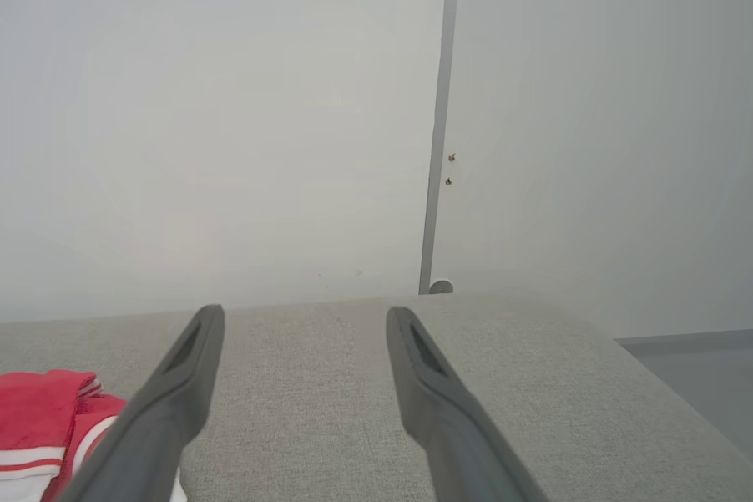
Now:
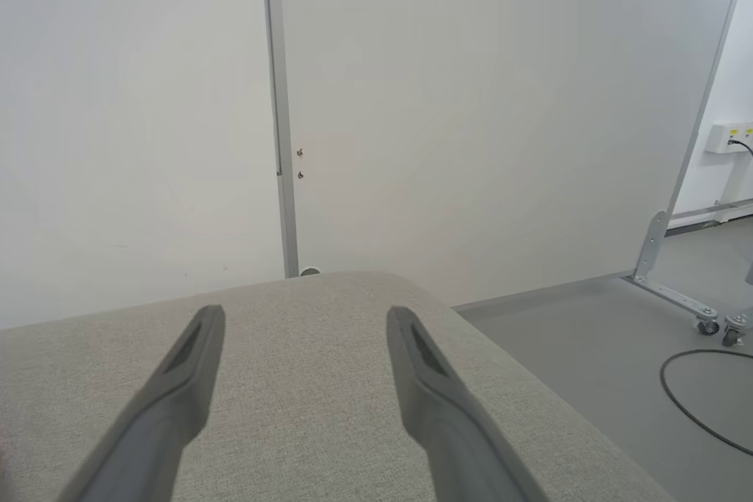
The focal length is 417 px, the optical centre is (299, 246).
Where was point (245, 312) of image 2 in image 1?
hidden
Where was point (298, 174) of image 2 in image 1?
[446, 181]
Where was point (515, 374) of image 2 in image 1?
[739, 457]
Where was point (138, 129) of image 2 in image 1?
[294, 128]
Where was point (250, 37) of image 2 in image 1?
[419, 33]
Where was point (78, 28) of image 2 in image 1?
[250, 26]
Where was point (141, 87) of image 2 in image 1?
[302, 85]
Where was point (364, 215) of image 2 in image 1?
[512, 229]
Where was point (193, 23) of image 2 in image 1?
[362, 20]
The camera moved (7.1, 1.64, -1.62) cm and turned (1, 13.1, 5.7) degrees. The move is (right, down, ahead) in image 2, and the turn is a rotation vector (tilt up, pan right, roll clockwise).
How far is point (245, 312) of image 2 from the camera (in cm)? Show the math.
Same point in image 1: hidden, so can't triangulate
Depth ≈ 45.8 cm
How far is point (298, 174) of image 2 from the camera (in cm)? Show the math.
Same point in image 1: (446, 181)
Lens distortion: small
Without the rotation = (446, 181) rotated by (-1, -13.1, -5.7) degrees = (339, 183)
Shift in x = 339 - 298 = 41 px
Pixels from centre = 339 - 299 = 40 px
Depth = (focal length · move right - pixels from centre · move ahead) / shift = (417 · 7.1 - 40 · (-1.62)) / 41 = (2960.7 - (-64.8)) / 41 = 3025.5 / 41 = 73.8 cm
